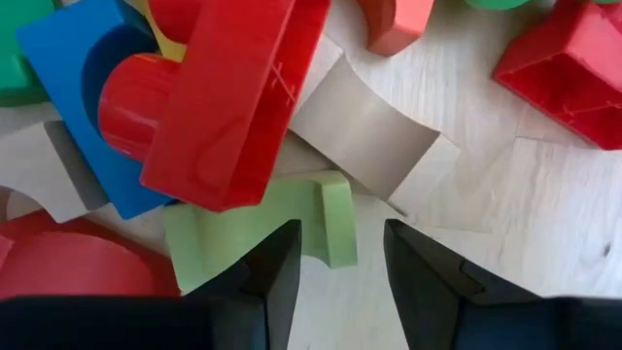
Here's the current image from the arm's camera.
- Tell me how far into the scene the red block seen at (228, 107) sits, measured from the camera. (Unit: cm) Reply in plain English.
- The scene depth at the red block seen at (228, 107) is 6.3 cm.
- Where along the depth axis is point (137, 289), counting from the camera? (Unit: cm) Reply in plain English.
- From the lens, point (137, 289) is about 11.7 cm away.
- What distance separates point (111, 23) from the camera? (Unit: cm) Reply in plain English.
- The camera is separated from point (111, 23) by 8.9 cm.
